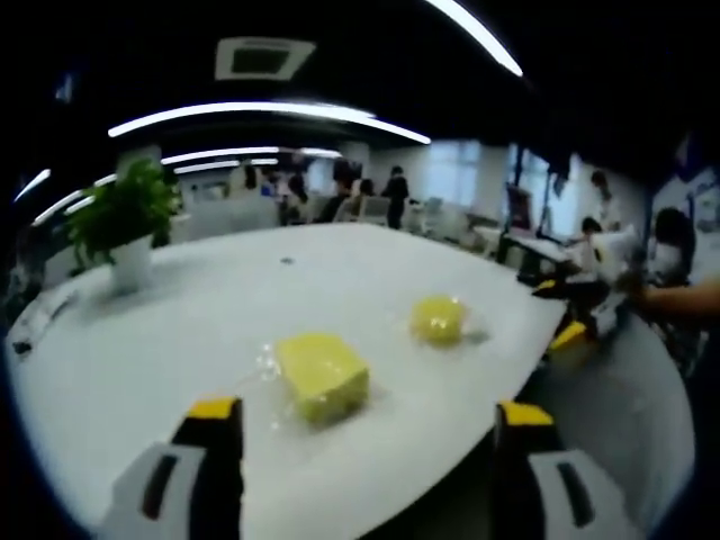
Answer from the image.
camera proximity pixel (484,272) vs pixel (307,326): pixel (307,326)
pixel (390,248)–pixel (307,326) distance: 56.3 cm
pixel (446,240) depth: 476.2 cm
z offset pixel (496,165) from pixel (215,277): 307.3 cm
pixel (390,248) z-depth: 83.5 cm
